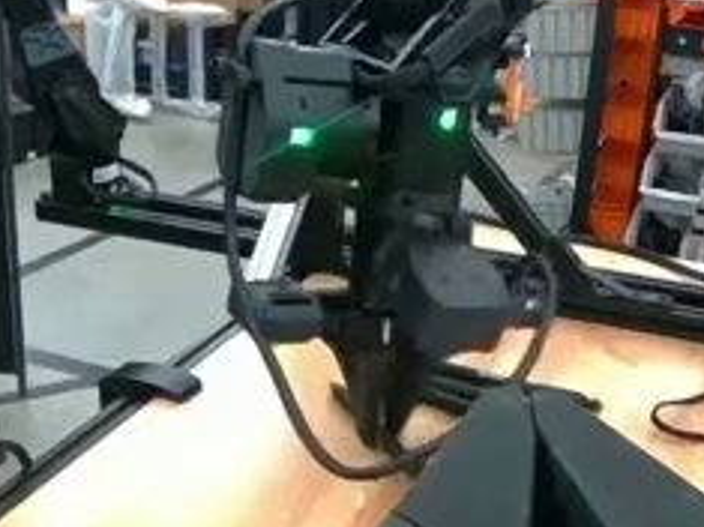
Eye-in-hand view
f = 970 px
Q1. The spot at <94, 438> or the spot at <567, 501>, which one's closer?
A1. The spot at <567, 501>

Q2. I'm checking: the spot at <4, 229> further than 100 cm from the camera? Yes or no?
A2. Yes

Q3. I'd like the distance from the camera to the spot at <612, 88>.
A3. 243.0 cm

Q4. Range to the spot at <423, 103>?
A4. 47.6 cm

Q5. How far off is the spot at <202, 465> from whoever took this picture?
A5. 54.6 cm

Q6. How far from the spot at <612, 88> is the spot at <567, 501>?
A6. 248.2 cm

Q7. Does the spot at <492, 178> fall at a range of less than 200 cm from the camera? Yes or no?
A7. Yes

